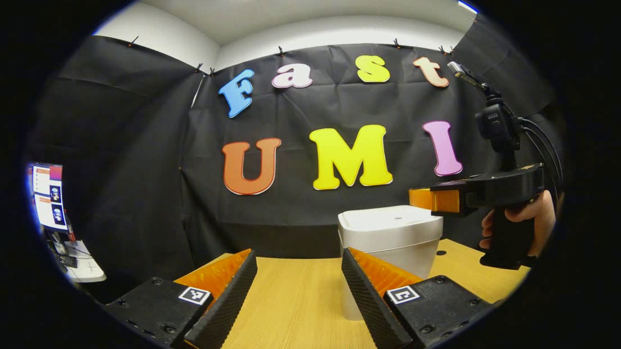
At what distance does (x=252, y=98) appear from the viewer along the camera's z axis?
882 millimetres

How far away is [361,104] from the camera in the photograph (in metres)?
0.801

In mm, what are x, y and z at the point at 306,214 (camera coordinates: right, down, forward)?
(-16, 193, 755)

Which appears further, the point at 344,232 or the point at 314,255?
the point at 314,255

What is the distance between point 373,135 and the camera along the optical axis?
767 millimetres

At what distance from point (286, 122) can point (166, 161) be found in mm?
667

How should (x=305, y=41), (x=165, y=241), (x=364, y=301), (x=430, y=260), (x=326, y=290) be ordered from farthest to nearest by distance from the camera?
(x=305, y=41) → (x=165, y=241) → (x=326, y=290) → (x=430, y=260) → (x=364, y=301)

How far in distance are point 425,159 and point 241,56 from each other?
1.459m

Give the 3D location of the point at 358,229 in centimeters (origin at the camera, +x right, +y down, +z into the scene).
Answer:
(7.9, 10.1, 27.4)

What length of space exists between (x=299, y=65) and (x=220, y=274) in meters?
1.128

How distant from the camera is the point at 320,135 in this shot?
0.792 metres

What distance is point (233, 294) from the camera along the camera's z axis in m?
0.077

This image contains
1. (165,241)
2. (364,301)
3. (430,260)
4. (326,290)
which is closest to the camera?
(364,301)

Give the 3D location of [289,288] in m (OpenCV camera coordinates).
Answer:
(-0.061, 0.407, 0.459)

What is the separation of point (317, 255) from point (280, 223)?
9.36 inches

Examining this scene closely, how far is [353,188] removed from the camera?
0.752 m

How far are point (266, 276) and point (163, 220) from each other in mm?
590

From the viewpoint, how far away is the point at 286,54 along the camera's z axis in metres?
0.914

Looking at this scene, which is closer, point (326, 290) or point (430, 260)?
point (430, 260)

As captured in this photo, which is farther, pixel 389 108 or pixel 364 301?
pixel 389 108

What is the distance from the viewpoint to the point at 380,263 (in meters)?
0.112

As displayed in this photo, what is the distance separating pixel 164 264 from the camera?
55.0 centimetres

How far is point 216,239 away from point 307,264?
48.9 centimetres
